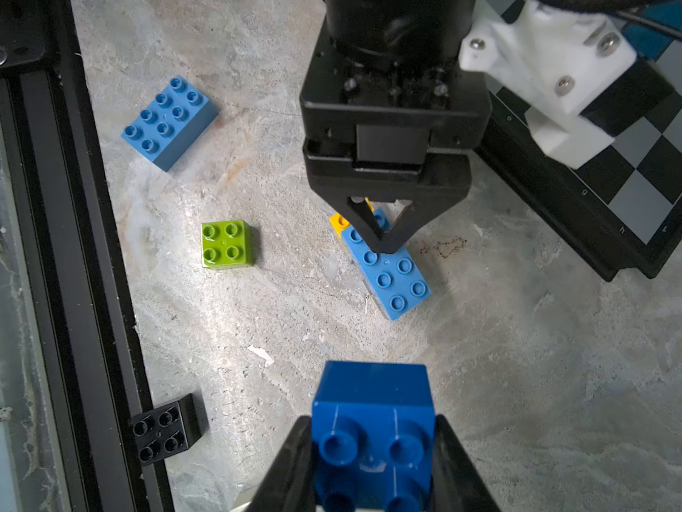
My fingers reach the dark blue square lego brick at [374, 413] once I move 0 cm right, 2 cm up and 1 cm back.
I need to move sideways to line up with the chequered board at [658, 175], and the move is 23 cm right.
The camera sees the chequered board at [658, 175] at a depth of 25 cm.
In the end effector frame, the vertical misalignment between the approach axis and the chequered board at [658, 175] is 3 cm up.
